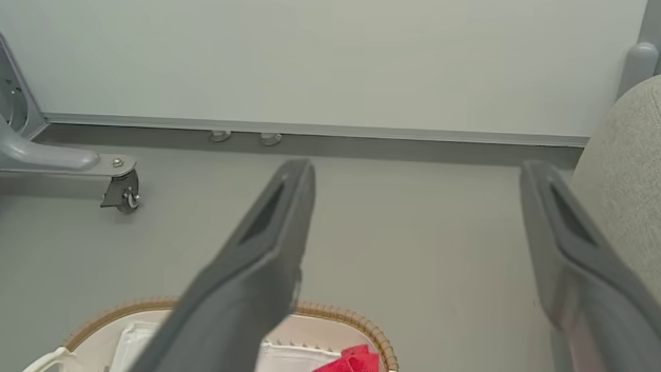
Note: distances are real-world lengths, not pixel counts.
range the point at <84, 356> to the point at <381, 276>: 35 centimeters
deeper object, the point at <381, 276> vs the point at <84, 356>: the point at <381, 276>
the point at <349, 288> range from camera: 69 centimeters
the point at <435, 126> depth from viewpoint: 79 centimeters
